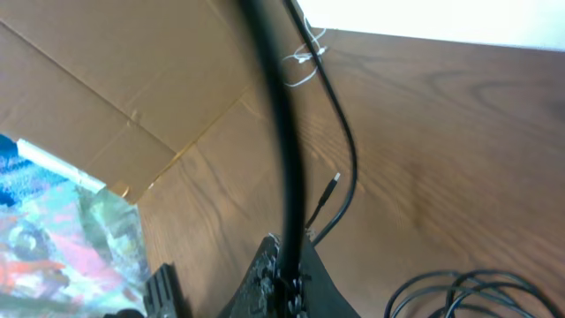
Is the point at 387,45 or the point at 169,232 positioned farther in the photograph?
the point at 169,232

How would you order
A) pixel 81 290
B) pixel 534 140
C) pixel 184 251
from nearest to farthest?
pixel 534 140
pixel 184 251
pixel 81 290

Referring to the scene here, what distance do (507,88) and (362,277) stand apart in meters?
0.362

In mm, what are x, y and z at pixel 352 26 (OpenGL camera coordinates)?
(198, 355, -776)

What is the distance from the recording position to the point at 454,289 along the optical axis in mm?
328

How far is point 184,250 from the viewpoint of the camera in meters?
0.636

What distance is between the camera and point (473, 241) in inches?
13.64

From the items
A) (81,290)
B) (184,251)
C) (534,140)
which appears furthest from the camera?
(81,290)

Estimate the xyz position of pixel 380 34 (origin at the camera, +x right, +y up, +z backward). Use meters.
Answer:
(0.249, 0.304, -0.701)

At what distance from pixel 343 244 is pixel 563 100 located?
0.358 metres

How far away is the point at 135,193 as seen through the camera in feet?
2.956

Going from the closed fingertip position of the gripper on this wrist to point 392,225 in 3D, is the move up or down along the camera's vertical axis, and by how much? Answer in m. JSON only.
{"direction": "down", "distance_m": 0.064}

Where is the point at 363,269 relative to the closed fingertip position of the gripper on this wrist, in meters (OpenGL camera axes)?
(0.117, -0.122, -0.305)

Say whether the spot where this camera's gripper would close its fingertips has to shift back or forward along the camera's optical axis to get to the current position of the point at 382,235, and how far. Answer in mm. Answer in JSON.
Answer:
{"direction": "forward", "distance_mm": 318}

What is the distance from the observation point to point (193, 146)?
2.975 feet

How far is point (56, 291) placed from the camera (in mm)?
909

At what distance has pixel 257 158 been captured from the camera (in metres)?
0.682

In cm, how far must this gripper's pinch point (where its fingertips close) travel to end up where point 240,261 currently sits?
46.8

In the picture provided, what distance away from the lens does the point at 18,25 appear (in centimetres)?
61.9

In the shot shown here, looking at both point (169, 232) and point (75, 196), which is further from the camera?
point (75, 196)

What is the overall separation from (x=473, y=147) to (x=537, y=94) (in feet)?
0.378

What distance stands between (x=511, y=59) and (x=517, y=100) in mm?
91

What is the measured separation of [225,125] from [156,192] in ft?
0.951

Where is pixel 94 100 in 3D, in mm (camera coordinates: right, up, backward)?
(-483, 150, -742)

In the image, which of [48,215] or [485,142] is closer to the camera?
[485,142]

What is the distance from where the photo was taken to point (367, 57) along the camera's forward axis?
0.675 m

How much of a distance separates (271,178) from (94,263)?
737 mm
